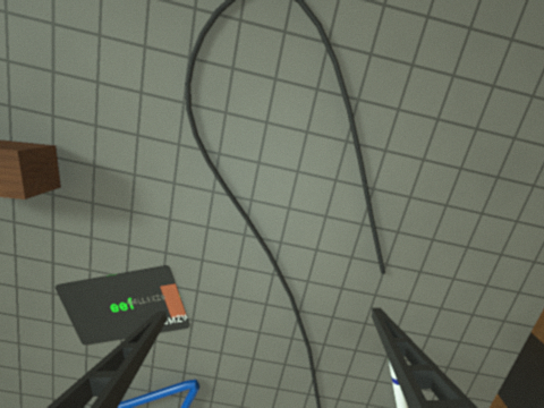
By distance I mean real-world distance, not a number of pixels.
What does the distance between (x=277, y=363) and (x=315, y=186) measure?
0.480 feet

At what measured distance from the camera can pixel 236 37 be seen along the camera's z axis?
0.175 metres

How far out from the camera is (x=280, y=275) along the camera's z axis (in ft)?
0.701

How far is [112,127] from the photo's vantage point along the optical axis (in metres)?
0.195

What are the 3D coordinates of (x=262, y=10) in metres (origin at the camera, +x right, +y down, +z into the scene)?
(-0.005, -0.107, 0.170)

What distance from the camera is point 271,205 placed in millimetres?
202

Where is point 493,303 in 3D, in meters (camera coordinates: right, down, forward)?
(0.165, 0.074, 0.213)

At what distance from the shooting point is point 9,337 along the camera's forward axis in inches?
9.72

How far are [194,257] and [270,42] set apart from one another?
0.147m

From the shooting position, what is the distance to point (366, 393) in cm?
24.4

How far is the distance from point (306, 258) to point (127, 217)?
0.125 m

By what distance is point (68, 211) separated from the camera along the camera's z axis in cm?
21.3

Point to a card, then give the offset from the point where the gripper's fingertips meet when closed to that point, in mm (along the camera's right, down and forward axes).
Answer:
[121,304], offset (-108, 17, 74)

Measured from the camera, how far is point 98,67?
0.185 metres

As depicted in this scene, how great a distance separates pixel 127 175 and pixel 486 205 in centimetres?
23.7
